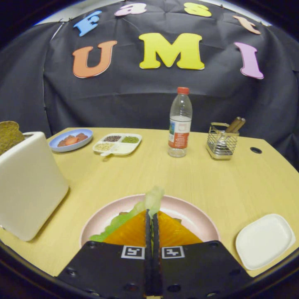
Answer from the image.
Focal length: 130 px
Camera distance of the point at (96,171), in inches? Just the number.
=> 13.7
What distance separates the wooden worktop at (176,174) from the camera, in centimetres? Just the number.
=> 34.2
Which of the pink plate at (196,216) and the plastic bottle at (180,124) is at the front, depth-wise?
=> pink plate
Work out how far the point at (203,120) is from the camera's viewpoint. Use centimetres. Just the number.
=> 70.0
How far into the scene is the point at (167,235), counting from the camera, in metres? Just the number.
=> 0.084
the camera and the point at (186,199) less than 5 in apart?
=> no
